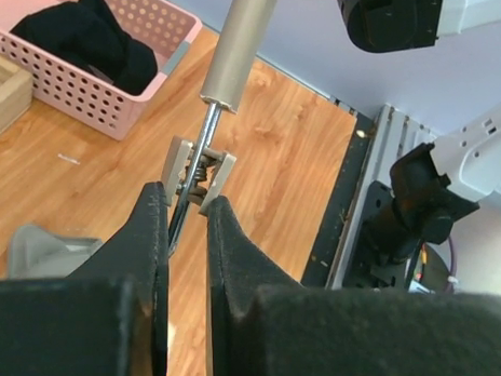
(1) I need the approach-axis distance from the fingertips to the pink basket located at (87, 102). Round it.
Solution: 30 centimeters forward.
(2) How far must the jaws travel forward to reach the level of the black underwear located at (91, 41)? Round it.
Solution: Something like 37 centimeters.
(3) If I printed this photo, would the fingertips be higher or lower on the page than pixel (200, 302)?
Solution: The fingertips are higher in the photo.
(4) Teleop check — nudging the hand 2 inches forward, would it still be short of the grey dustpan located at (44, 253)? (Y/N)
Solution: Y.
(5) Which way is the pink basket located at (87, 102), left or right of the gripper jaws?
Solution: left
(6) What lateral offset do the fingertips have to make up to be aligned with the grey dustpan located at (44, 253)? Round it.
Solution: Just about 14 centimeters to the left.
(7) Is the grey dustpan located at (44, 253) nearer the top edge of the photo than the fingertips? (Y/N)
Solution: N.
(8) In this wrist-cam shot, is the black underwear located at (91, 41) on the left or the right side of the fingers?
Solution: Left, no doubt.
